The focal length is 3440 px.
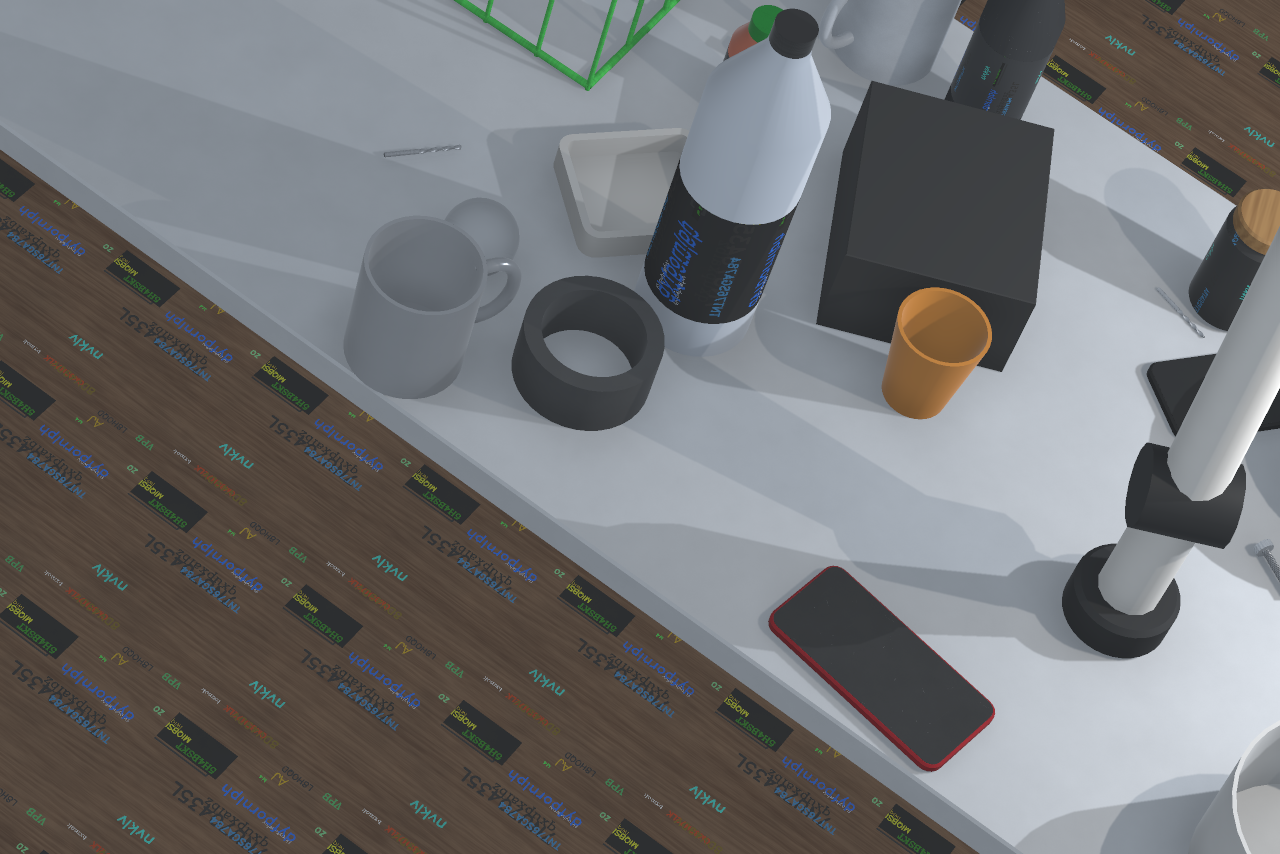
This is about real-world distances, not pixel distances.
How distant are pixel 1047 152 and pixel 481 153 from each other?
16.56 inches

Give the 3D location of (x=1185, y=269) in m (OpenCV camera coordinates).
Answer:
(0.418, -0.121, 2.636)

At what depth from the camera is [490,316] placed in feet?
7.988

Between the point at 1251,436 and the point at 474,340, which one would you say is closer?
the point at 1251,436

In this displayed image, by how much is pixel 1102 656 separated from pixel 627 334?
40.6 centimetres

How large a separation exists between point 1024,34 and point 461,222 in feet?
1.465

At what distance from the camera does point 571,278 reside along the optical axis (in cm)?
244.1

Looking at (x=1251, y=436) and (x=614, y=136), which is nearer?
(x=1251, y=436)

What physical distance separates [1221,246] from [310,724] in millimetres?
948

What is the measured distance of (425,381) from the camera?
7.863ft

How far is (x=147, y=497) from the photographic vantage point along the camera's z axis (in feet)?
10.257

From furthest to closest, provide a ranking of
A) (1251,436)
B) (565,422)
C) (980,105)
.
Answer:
(980,105) > (565,422) > (1251,436)

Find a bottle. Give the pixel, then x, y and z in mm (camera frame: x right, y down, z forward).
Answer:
(736,189), at (65, -161, 2335)

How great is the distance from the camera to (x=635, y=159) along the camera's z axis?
2.578 m

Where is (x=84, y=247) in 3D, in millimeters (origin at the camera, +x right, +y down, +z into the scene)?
(-528, -171, 3273)

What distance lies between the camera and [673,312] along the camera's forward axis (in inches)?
96.62

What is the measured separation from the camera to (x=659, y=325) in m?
2.434

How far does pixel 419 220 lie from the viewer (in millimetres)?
2379
